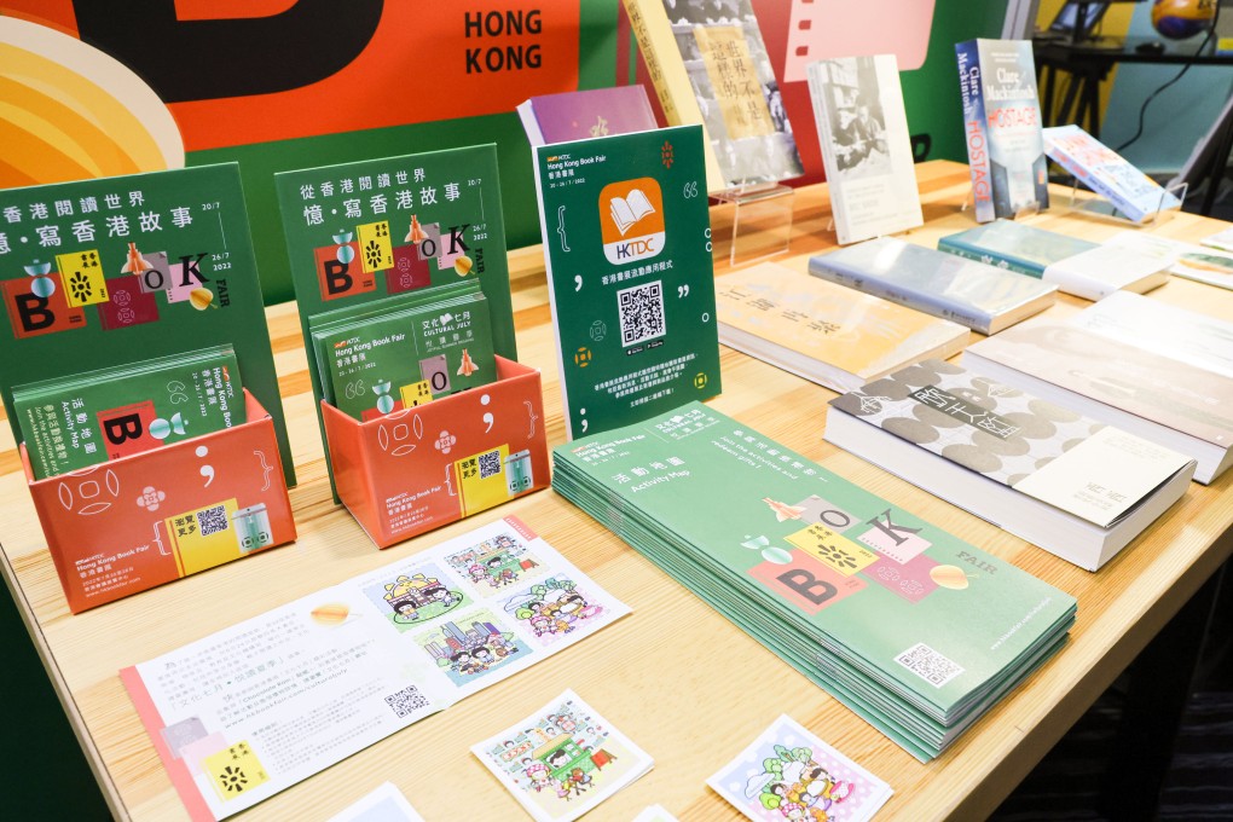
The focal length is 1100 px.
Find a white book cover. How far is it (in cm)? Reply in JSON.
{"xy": [866, 145], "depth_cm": 99.2}
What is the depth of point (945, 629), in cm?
52.0
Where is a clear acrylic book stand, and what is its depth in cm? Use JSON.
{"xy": [751, 223], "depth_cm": 102.7}
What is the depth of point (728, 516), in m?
0.58
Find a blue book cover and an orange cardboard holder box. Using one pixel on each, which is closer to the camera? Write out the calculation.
Blue book cover: pixel (935, 283), depth: about 85.5 cm
Orange cardboard holder box: pixel (165, 510), depth: about 55.6 cm
Compare the depths: 55.6 < 85.5
Closer: orange cardboard holder box
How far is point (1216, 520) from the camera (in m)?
0.63
